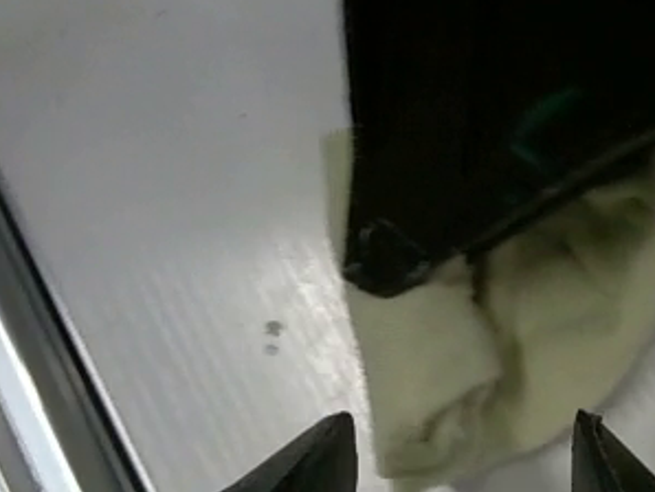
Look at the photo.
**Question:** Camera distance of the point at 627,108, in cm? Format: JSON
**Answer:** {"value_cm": 12.8}

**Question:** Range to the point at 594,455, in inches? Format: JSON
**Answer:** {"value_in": 4.5}

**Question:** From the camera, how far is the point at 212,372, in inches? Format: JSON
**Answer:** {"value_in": 8.6}

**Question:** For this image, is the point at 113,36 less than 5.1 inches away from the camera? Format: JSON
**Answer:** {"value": false}

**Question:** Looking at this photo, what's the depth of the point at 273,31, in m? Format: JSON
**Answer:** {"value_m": 0.232}

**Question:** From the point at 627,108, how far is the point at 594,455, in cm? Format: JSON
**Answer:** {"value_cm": 5.3}

